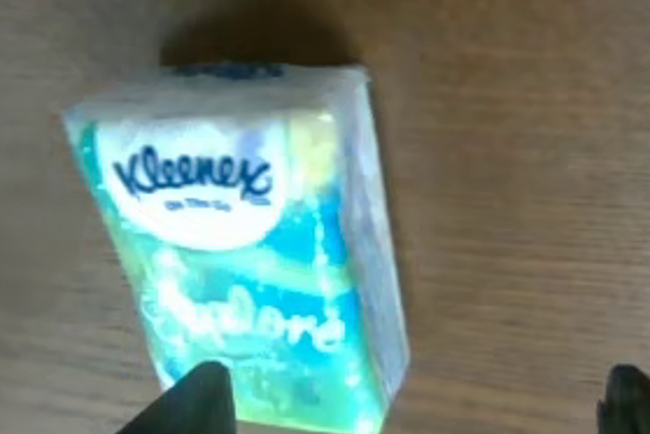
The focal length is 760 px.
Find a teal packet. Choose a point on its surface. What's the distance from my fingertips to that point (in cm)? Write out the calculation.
Where the fingertips would meet: pixel (411, 403), depth ≈ 9.5 cm
Teal packet: pixel (224, 150), depth ≈ 12.8 cm
Ahead = object depth - fingertip depth = 12.8 - 9.5 = 3.3 cm
Right of the fingertips ≈ -3.1 cm
Down from the fingertips ≈ -3.1 cm
Straight-line distance = √(ahead² + right² + down²) = √(3.3² + (-3.1)² + (-3.1)²) = 5.5 cm
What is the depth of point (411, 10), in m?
0.143
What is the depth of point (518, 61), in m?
0.142
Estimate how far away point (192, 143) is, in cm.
12.9
